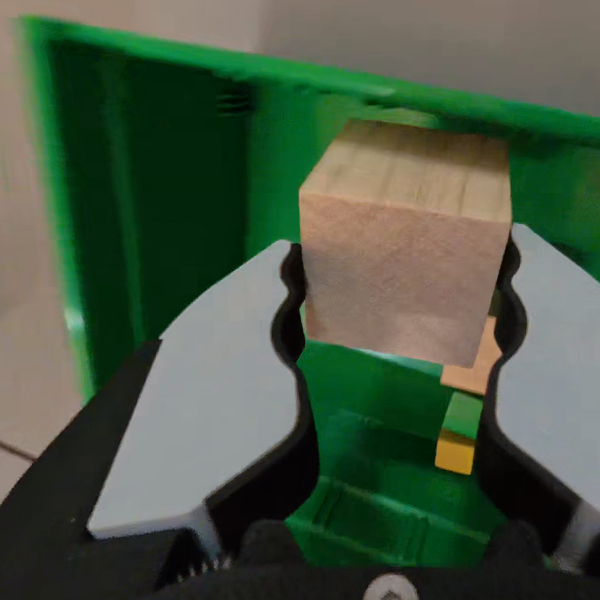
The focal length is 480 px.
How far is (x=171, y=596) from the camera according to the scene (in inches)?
2.21

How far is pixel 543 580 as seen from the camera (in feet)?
0.159

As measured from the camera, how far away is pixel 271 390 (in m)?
0.084

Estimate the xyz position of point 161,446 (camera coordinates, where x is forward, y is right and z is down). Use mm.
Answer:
(78, -19, 21)

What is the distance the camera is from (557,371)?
76 mm

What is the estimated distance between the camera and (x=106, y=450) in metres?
0.079

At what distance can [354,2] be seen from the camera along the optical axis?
19.8 centimetres

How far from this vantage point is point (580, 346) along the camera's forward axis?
8.0cm

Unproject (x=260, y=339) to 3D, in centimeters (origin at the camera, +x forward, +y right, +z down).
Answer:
(9.5, -0.6, 0.7)

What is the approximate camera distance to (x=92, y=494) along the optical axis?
0.073 meters

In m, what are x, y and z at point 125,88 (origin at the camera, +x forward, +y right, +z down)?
(0.179, -0.057, -0.073)

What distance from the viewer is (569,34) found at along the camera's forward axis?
16.5cm

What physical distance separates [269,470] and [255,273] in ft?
0.171
